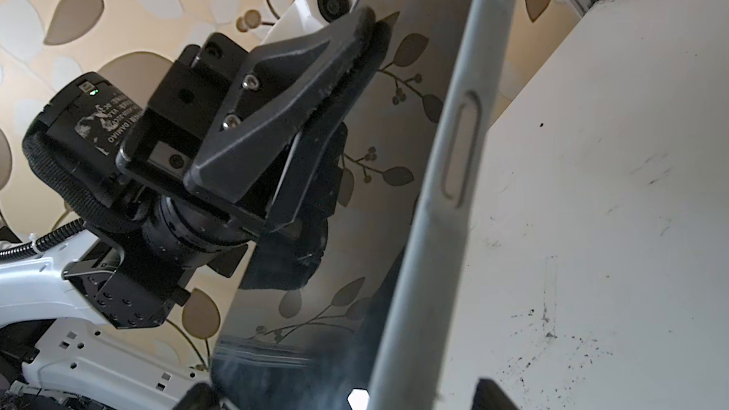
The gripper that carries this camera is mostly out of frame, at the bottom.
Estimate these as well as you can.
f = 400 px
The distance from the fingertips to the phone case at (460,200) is 2.3 inches.
